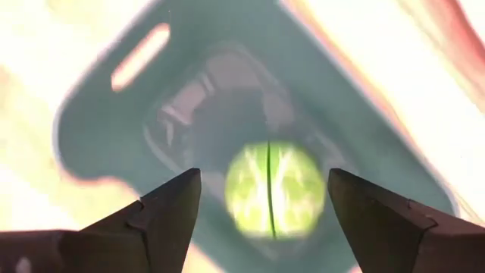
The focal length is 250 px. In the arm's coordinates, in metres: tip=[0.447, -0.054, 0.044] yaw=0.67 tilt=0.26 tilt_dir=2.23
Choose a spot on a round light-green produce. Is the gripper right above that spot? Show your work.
Round light-green produce: at (273, 189)
Where the gripper would land: (266, 179)
Gap right in the picture ≈ 0.003 m
Gap up in the picture ≈ -0.004 m
Picture right, in the arm's axes = (cos(yaw), sin(yaw)) = (cos(0.67), sin(0.67)) = (0.784, 0.621)
Picture up, in the arm's axes = (-sin(yaw), cos(yaw)) = (-0.621, 0.784)
Move = gap right × picture right + gap up × picture up = 0.003 × (0.784, 0.621) + (-0.004) × (-0.621, 0.784) = (0.005, -0.001) m
Goal = tip + move = (0.447, -0.054) + (0.005, -0.001) = (0.452, -0.055) m
Distance to move = √(0.005² + (-0.001)²) = 0.005 m
Lined up (within 0.02 m)? 0.005 < 0.02, so yes
